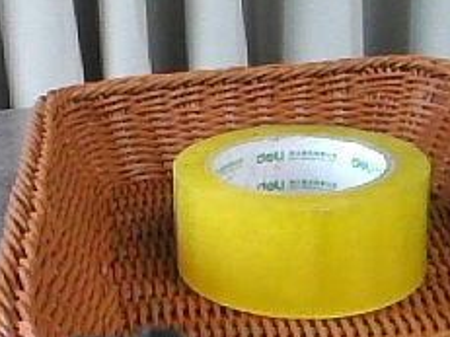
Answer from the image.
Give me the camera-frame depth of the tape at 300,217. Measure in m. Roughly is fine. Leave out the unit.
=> 0.38
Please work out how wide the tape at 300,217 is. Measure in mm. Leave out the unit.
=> 106
